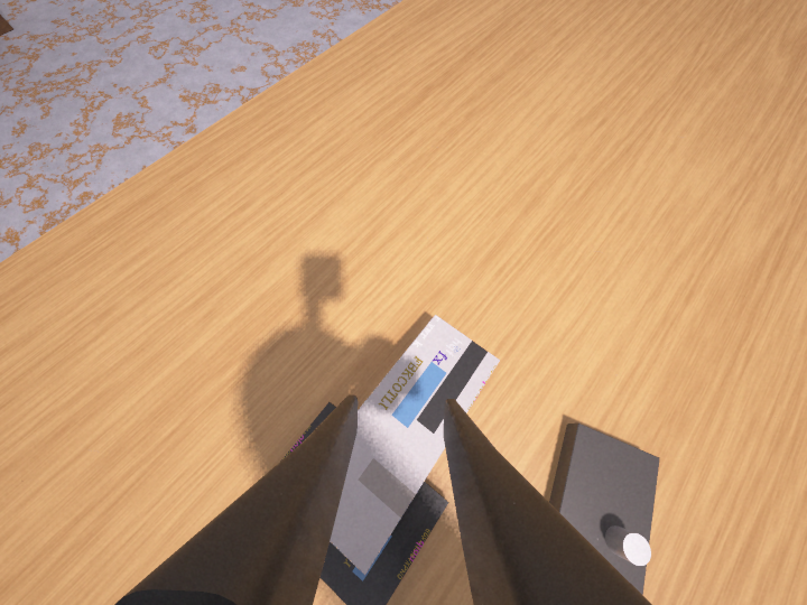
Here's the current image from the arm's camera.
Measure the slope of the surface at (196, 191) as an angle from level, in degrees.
approx. 0°
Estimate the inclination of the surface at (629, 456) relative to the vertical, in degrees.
approx. 90°
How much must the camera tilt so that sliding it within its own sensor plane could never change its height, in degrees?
approx. 22°
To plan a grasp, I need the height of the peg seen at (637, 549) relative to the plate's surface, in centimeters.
approx. 2 cm
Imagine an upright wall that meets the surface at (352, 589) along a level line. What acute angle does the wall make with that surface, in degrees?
approx. 90°
